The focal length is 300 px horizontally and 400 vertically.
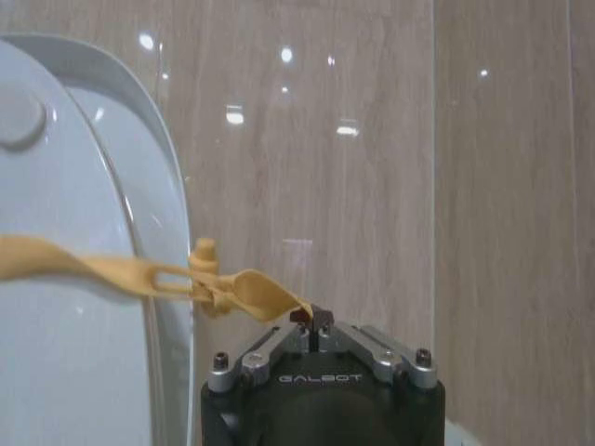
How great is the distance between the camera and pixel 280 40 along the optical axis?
0.627 m

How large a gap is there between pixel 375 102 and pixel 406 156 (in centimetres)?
10.6

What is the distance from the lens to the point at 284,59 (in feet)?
2.046

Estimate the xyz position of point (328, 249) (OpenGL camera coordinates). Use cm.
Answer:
(5.4, -3.3, -59.3)

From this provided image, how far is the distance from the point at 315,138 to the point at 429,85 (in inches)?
10.10

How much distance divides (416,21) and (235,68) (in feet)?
1.284

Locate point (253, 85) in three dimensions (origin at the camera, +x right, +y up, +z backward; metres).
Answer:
(-0.097, 0.215, -0.614)

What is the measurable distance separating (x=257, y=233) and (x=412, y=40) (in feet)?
1.471

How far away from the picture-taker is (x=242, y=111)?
606 millimetres

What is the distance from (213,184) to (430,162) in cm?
43.8

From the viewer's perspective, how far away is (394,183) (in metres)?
0.609

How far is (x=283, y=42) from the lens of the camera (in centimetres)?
62.7

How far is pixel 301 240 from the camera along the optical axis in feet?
1.941

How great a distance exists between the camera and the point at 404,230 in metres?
0.601

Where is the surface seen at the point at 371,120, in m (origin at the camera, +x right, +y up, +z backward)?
(0.145, 0.164, -0.620)

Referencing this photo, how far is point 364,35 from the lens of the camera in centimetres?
63.8

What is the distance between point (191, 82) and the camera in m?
0.604

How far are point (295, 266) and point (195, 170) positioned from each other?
24.1 cm
